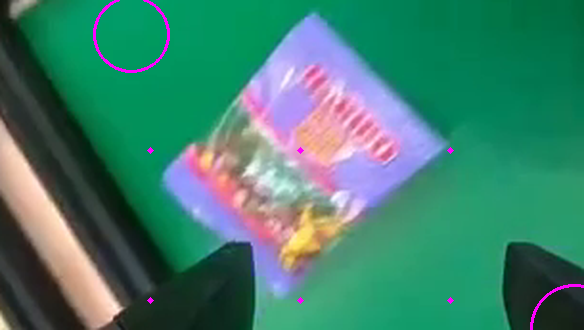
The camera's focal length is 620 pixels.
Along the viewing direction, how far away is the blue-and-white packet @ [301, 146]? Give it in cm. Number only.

24.5

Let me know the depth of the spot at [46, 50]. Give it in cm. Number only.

27.7

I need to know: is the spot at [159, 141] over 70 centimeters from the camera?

no

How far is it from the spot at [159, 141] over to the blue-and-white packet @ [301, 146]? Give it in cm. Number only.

6.6

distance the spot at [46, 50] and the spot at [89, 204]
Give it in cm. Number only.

7.0

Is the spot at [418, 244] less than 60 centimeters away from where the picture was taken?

yes

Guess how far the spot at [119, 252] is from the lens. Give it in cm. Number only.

26.9

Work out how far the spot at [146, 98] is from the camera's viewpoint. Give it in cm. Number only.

27.0

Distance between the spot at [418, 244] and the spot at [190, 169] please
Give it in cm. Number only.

10.0

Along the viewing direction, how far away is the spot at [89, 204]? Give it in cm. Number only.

26.9

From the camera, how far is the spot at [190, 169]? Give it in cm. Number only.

26.4

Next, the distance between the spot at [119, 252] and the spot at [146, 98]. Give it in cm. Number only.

6.6

